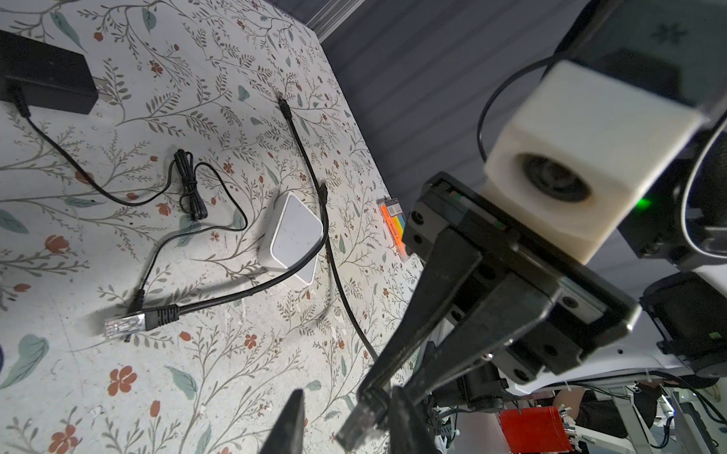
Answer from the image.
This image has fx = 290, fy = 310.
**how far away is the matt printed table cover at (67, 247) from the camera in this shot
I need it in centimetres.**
It's 18.2 cm away.

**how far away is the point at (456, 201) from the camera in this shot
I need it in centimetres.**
It's 14.7 cm away.

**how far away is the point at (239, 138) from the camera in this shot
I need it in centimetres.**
It's 36.5 cm away.

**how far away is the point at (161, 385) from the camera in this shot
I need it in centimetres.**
It's 19.8 cm away.

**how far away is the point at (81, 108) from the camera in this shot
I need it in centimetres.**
It's 21.3 cm away.

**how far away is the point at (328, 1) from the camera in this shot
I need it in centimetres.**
It's 71.2 cm away.

